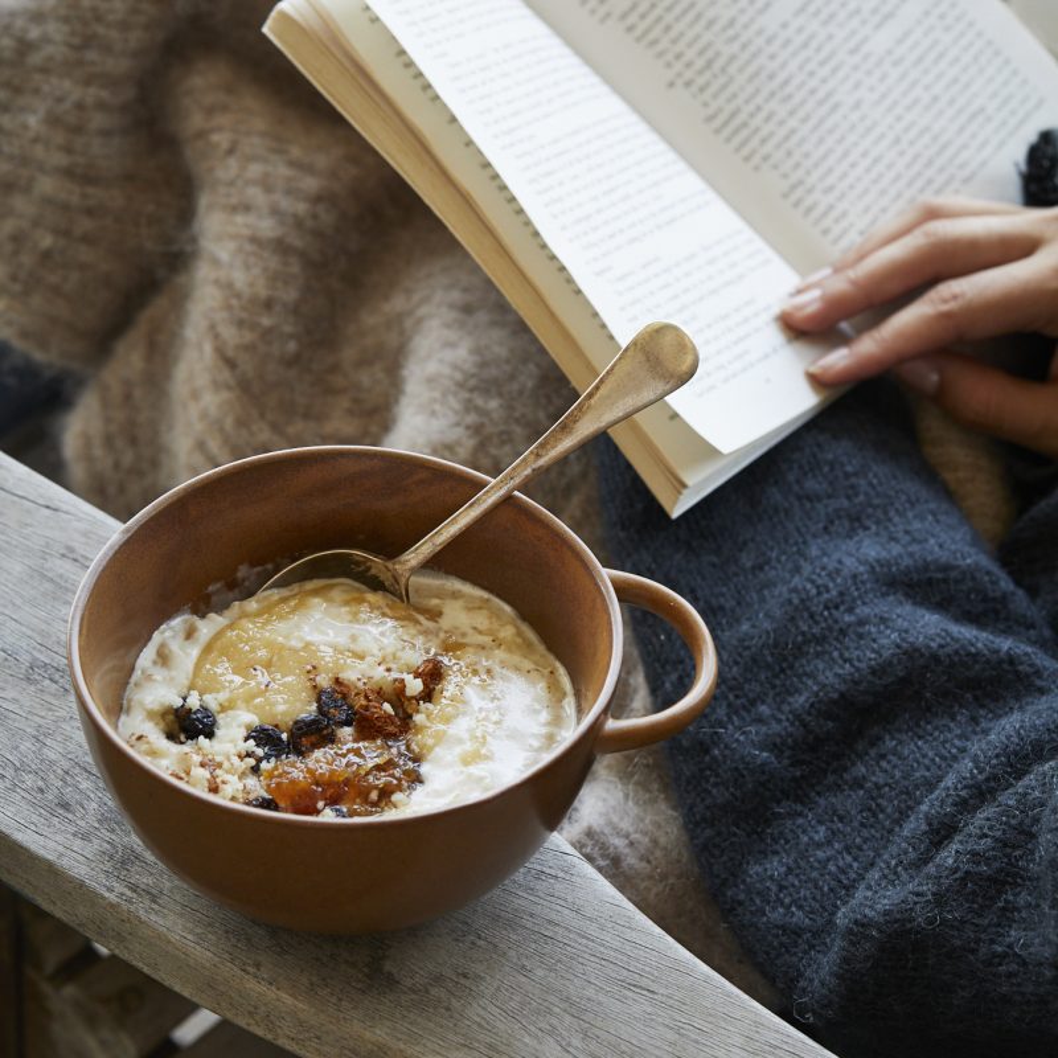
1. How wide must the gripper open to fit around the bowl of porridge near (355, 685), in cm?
About 15.2 cm.
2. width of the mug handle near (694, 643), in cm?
About 2.8 cm.
